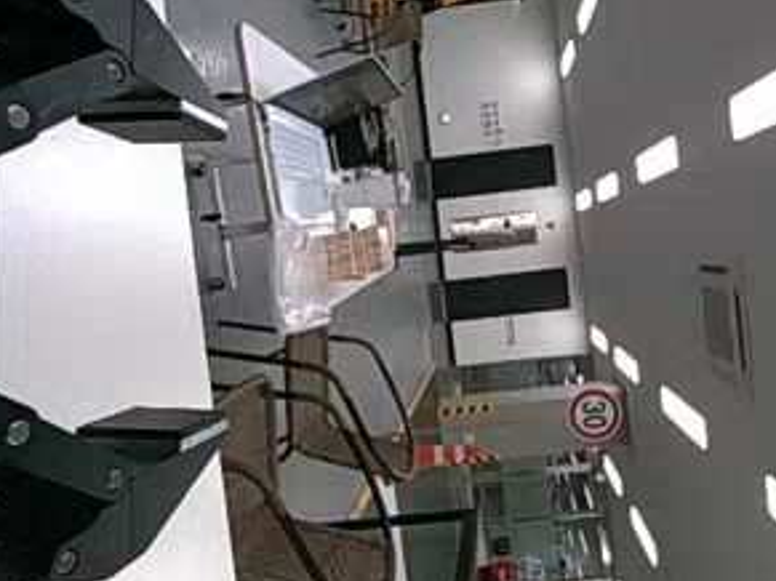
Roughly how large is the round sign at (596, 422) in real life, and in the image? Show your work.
Actual size: about 43.6 cm
Edge pixels: (596, 390), (596, 441)
Apparent size = 441 - 390 = 51 px
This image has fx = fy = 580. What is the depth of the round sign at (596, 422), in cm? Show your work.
Depth = focal length * actual size / apparent size = 580 * 43.6 / 51 = 495.8 cm
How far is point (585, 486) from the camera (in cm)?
1087.1
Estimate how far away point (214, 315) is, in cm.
221.6
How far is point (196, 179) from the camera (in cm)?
223.5
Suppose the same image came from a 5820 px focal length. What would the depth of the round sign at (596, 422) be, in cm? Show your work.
Depth = focal length * actual size / apparent size = 5820 * 43.6 / 51 = 4975.5 cm
